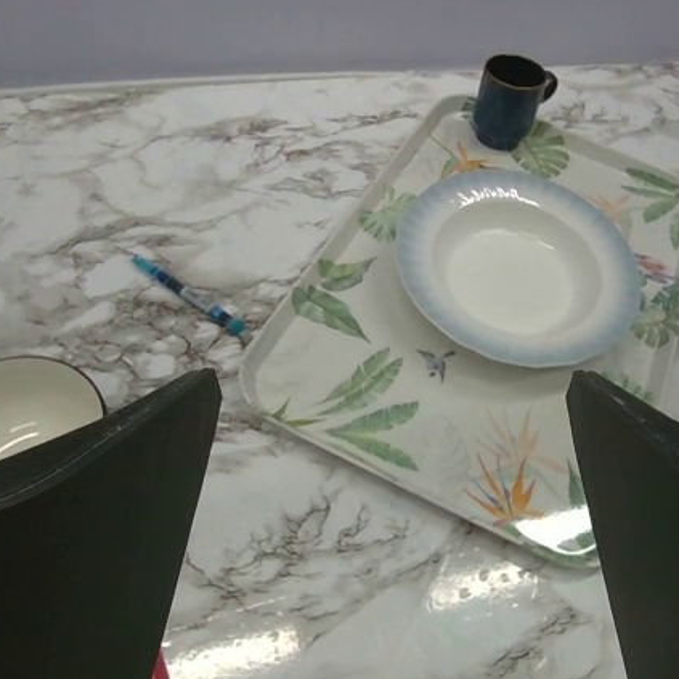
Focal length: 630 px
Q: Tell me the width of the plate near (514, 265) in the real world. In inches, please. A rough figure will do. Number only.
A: 8
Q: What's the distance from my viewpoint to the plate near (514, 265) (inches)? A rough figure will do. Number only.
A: 22
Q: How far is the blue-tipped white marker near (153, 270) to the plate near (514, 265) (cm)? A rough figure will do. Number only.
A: 31
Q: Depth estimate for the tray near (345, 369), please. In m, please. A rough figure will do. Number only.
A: 0.49
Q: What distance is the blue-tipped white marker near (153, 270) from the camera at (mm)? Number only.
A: 519
